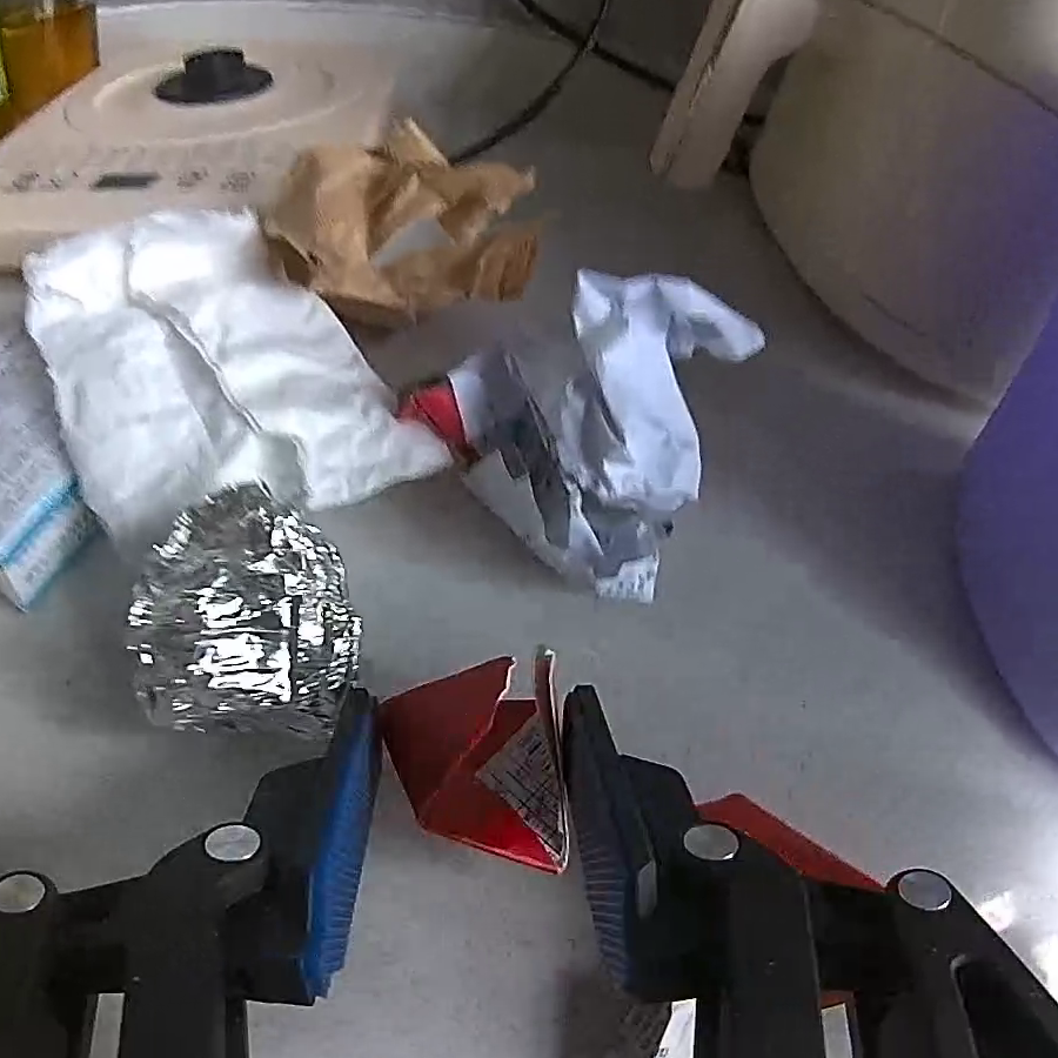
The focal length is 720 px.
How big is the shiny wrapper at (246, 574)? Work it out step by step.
Real size ≈ 4.3 cm
Endpoints: (238, 729), (251, 486)
Apparent size = sqrt((251 - 238)^2 + (729 - 486)^2) = 243 px
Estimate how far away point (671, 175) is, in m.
0.283
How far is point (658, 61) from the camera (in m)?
0.352
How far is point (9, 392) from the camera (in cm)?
15.6
